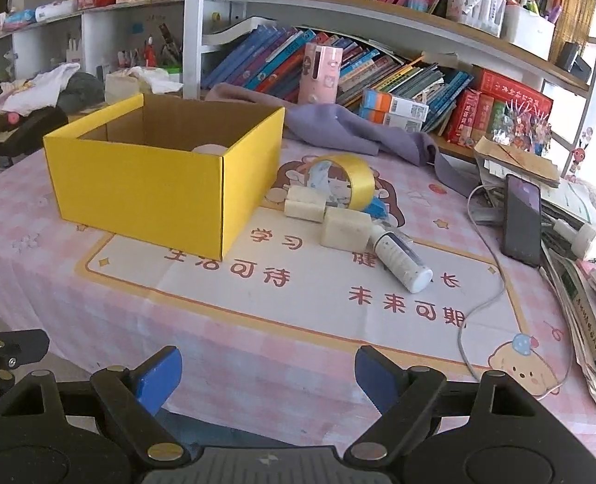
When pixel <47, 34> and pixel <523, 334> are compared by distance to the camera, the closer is pixel <523, 334>.
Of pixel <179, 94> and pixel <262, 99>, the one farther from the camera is pixel <179, 94>.
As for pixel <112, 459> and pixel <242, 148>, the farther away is pixel <242, 148>.
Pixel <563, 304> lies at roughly 36.7cm from the camera.
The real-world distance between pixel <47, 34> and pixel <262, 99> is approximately 103.1cm.
